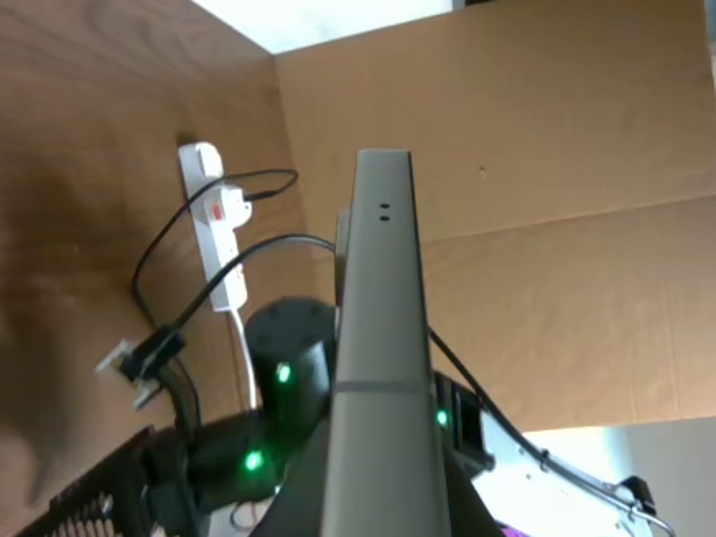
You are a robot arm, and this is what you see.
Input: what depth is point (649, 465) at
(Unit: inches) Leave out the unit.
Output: 132.2
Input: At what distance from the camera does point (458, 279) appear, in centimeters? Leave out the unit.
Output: 99.7
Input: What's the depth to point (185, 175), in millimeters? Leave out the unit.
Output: 658
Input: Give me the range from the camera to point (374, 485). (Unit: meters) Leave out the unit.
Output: 0.064
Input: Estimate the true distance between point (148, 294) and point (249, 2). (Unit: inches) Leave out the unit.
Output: 19.1
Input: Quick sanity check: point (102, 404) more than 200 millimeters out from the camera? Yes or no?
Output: yes
